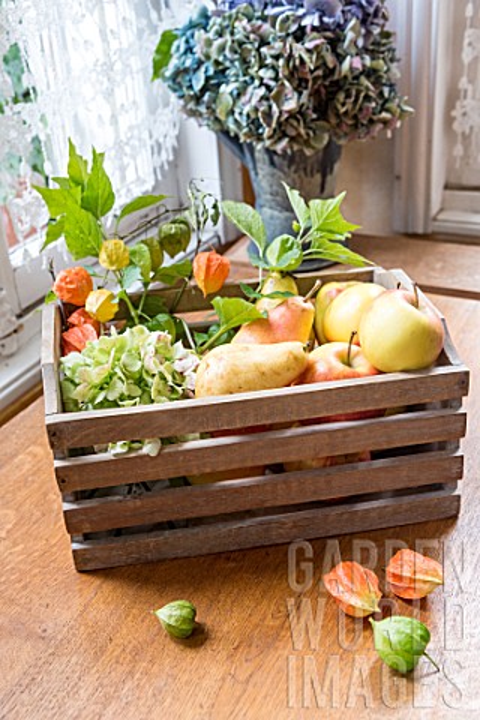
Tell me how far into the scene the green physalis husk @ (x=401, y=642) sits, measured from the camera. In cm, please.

About 105.9 cm from the camera.

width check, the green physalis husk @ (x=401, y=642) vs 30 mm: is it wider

yes

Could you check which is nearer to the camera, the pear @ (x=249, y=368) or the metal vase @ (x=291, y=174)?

That's the pear.

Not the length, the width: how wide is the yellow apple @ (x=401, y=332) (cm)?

The yellow apple @ (x=401, y=332): about 7.2 cm.

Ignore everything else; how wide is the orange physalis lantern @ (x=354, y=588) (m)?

Best guess: 0.040 m.

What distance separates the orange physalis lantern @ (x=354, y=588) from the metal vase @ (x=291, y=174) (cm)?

roughly 64.3 cm

